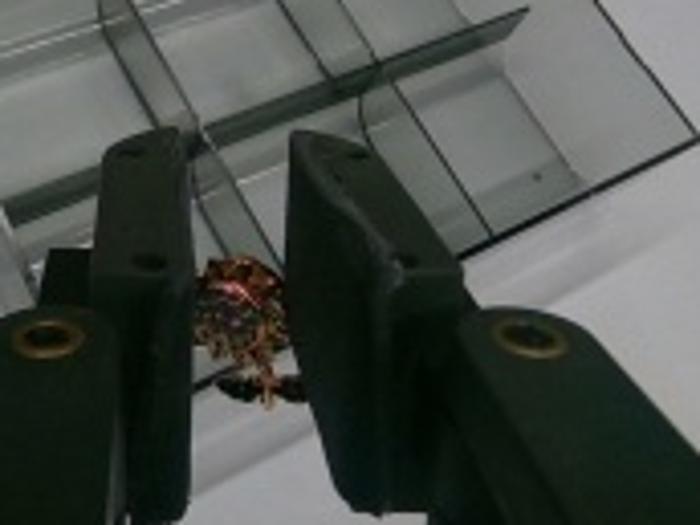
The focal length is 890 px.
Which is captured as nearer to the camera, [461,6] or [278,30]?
[278,30]

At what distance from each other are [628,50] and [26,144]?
0.552ft

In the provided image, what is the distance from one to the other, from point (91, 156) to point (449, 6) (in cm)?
13.6

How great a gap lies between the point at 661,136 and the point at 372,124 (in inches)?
3.09

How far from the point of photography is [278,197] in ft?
0.820

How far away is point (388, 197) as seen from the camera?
0.310ft

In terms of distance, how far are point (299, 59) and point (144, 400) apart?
0.206 m

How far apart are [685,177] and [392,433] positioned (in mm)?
253

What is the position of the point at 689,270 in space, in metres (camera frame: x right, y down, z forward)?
(0.103, 0.002, 0.300)

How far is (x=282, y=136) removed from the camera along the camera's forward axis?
25.7 cm

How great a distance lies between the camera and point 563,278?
0.280m

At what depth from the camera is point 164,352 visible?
0.081 m

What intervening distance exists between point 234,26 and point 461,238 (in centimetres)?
9.4

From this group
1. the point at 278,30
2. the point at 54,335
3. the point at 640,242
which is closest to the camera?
the point at 54,335

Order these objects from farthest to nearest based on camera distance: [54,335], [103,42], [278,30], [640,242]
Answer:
[640,242]
[278,30]
[103,42]
[54,335]

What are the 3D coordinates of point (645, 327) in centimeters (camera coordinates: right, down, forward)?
(8.5, 1.9, 28.5)

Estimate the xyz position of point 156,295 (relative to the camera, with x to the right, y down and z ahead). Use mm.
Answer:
(-18, 3, 79)

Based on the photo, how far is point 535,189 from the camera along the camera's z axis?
288 millimetres

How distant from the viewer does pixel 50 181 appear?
0.229 meters

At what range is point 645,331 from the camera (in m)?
0.285

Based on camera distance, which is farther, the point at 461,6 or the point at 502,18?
the point at 461,6

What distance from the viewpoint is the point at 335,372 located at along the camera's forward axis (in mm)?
94
